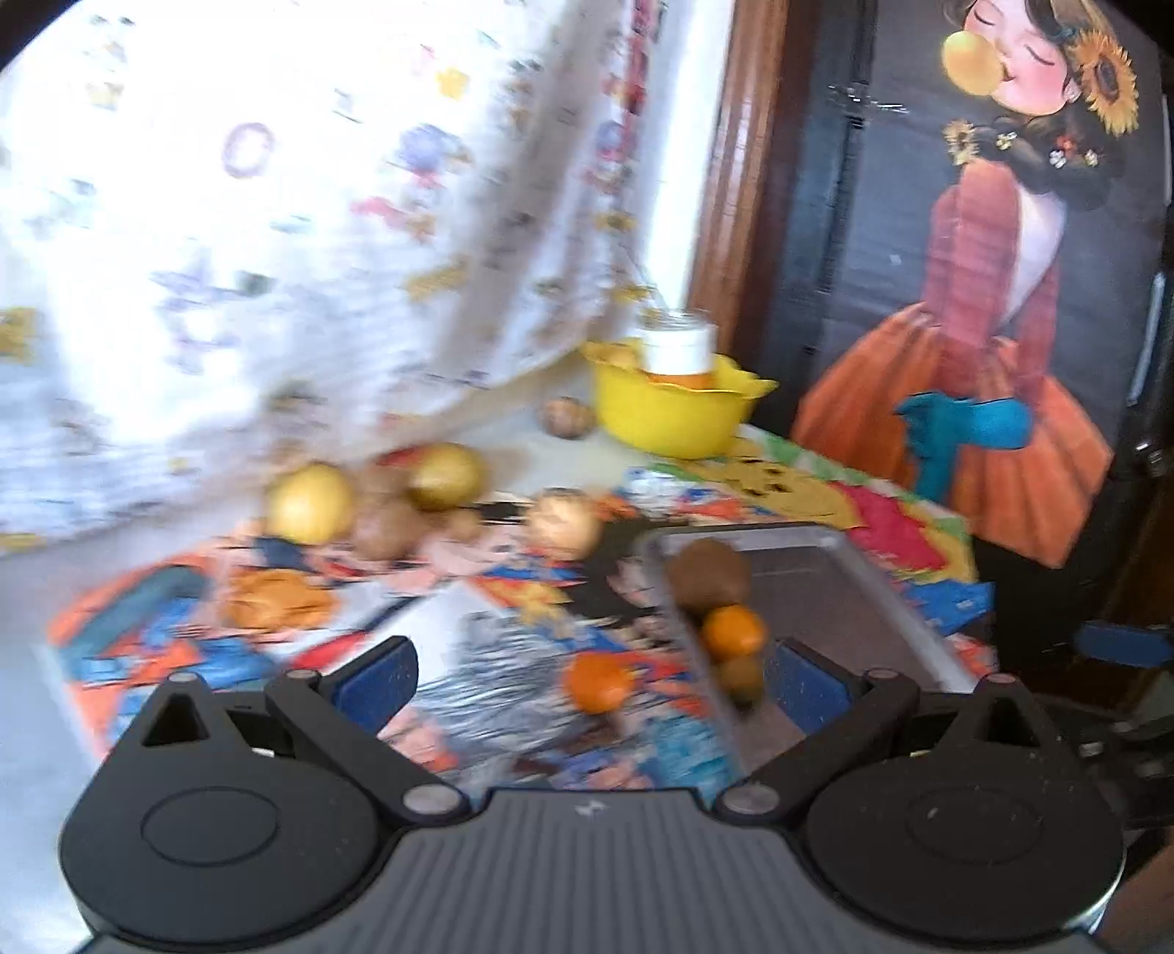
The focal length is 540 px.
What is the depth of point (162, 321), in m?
0.196
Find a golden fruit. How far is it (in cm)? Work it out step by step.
Location: (450, 475)
Edges: (411, 477), (486, 477)
Size in the image = 486 - 411 = 75 px
True size: about 6.0 cm
Distance = focal length * true size / size in the image = 540 * 6.0 / 75 = 43.2 cm
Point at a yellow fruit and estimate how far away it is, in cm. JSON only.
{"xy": [312, 501], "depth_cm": 33.1}
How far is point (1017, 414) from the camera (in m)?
0.696
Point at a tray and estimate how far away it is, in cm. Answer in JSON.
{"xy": [817, 591], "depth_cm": 40.1}
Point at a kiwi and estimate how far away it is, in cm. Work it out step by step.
Location: (706, 574)
Edges: (670, 588), (747, 562)
Size in the image = sqrt((747 - 670)^2 + (588 - 562)^2) = 81 px
True size: about 5.6 cm
Distance = focal length * true size / size in the image = 540 * 5.6 / 81 = 37.3 cm
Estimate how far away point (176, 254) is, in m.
0.187
